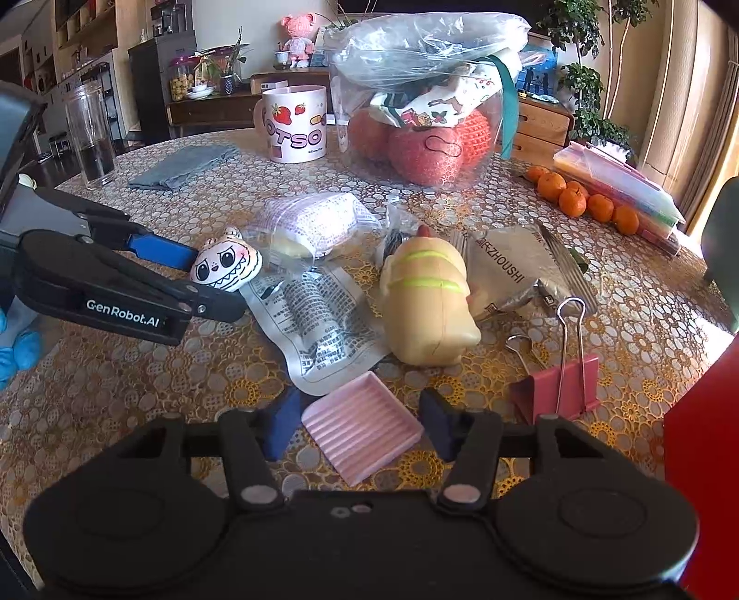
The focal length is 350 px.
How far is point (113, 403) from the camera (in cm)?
16.0
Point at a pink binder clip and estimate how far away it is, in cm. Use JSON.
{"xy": [566, 390], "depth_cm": 15.3}
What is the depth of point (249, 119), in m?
1.74
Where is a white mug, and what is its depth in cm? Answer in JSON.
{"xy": [288, 115], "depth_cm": 35.7}
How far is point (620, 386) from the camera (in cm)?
17.4
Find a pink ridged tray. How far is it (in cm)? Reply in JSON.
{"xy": [360, 426], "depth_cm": 14.8}
